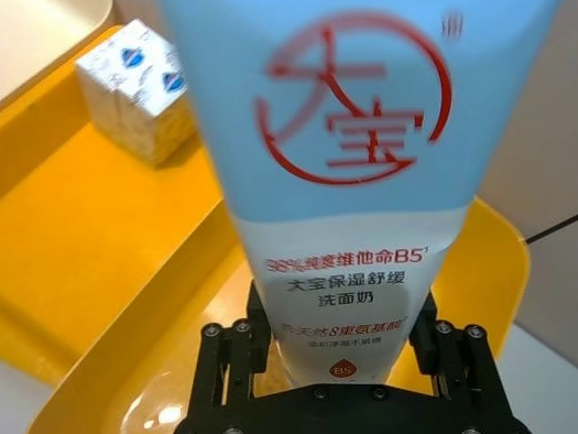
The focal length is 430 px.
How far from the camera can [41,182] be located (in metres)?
0.380

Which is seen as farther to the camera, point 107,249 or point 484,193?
point 107,249

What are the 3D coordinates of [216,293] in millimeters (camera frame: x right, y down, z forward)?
(-61, 65, 374)

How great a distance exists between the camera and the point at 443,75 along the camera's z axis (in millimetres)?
63

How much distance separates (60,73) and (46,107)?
29 millimetres

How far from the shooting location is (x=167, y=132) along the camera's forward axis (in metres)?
0.355

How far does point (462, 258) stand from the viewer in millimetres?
366

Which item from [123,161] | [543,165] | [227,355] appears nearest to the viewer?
[227,355]

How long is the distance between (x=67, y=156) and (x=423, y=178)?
385 mm

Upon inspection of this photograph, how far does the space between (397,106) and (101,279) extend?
350 mm

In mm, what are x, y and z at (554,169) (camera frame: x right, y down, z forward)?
(165, -30, 258)

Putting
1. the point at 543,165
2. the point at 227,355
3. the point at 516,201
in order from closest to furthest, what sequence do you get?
1. the point at 227,355
2. the point at 543,165
3. the point at 516,201

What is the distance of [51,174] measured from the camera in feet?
1.259

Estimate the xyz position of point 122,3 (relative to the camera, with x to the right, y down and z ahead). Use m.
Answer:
(-0.150, -0.194, 0.395)

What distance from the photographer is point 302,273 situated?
0.105 metres

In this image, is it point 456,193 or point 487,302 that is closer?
point 456,193

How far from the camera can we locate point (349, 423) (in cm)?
11.1

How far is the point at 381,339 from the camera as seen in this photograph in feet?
0.438

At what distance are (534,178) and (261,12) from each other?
0.271m

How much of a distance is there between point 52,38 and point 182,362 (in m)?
0.341

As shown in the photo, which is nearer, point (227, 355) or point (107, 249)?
point (227, 355)

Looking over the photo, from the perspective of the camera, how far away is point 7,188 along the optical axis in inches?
14.46

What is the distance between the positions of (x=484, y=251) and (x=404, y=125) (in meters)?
0.308
